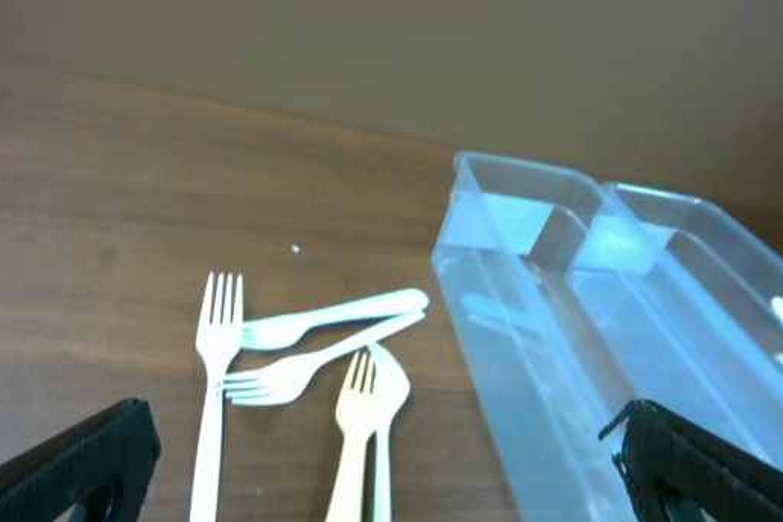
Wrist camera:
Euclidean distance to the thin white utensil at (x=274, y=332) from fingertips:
24 centimetres
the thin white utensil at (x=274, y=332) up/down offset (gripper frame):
12 centimetres down
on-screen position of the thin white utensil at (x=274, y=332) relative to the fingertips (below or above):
above
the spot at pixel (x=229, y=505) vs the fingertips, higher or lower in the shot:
lower
